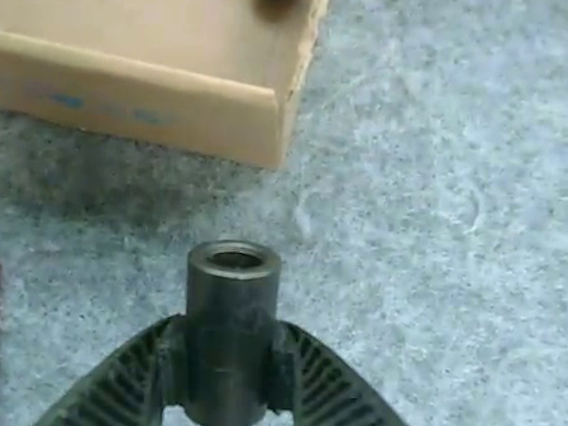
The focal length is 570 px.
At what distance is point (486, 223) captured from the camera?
0.584 ft

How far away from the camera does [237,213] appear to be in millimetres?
180

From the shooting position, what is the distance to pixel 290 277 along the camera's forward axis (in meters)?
0.175

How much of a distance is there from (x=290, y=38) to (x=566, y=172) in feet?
0.318

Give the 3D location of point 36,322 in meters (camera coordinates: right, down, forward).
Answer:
(-0.076, 0.034, 0.173)

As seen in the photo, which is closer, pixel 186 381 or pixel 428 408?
pixel 186 381

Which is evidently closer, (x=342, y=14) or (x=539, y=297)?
(x=539, y=297)

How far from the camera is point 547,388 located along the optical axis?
167mm

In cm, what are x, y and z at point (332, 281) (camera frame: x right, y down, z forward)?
(1.5, 2.1, 17.4)

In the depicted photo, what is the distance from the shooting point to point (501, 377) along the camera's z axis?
6.62 inches

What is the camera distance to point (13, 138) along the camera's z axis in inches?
7.33

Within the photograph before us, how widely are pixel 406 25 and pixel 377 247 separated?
75 millimetres

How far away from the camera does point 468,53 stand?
0.624ft

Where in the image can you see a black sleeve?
(234, 295)

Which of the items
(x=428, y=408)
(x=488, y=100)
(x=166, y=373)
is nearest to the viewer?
(x=166, y=373)

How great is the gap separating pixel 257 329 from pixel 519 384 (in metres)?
0.096

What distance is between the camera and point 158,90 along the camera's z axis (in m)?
0.137
